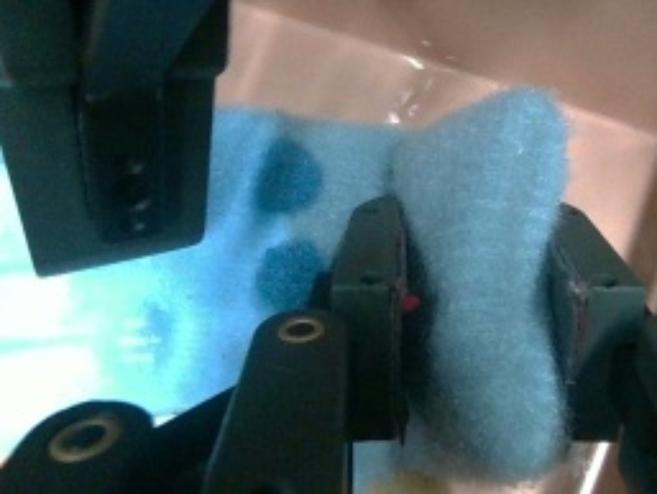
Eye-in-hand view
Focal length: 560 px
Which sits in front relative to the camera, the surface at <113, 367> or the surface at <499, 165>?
The surface at <499, 165>.
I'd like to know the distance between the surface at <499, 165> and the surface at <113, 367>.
3.0 inches.
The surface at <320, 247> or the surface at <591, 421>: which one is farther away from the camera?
The surface at <320, 247>.
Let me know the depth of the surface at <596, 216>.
5.7 inches.
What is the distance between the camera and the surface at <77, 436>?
2.4 inches.
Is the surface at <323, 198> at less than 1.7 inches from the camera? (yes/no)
No.
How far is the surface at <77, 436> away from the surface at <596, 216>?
5.3 inches.
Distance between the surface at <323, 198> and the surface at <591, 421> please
2.3 inches.
